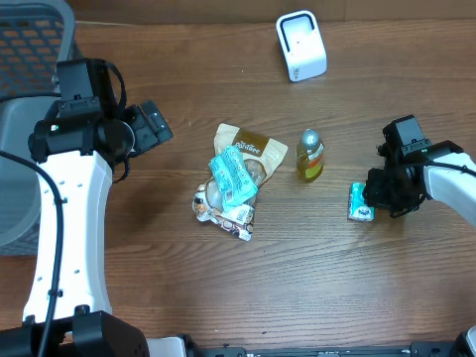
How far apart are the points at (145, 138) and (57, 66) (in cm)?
16.6
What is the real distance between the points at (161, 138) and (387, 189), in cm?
39.1
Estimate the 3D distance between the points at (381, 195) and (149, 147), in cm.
40.3
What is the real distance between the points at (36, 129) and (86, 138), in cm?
6.1
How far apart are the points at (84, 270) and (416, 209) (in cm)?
57.8
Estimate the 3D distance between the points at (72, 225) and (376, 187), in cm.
51.9
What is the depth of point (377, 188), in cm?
81.9
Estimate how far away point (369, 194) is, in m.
0.81
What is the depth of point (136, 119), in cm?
67.5
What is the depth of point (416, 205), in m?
0.83
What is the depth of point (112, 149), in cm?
53.6
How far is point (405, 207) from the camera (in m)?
0.82
